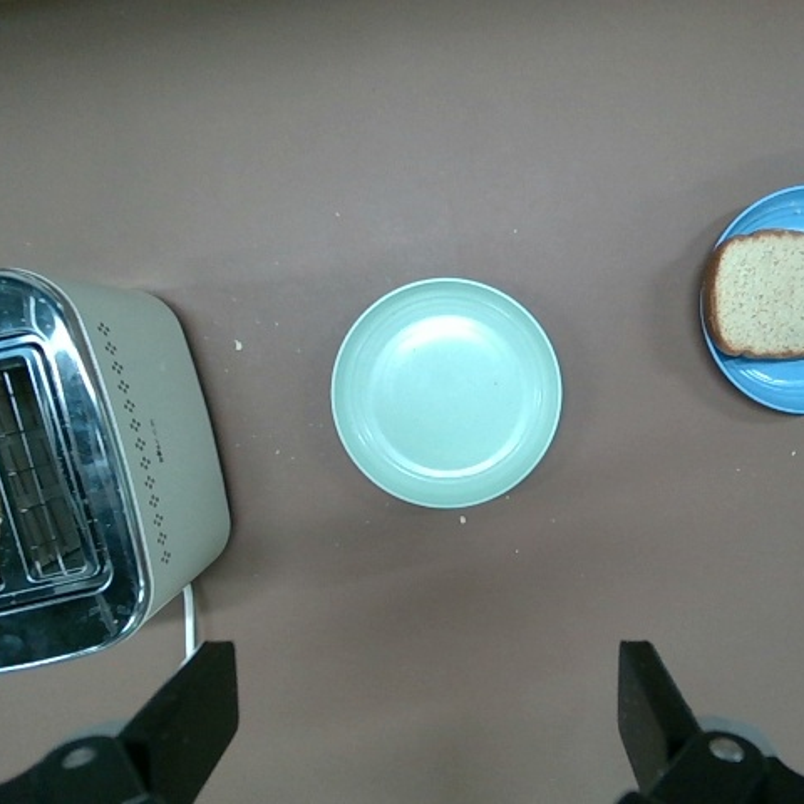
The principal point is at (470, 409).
Tell me the coordinates of the toaster in the camera's frame of reference, where the axes are x right, y down, z forward, in cm. (-24.5, -1.4, 39.3)
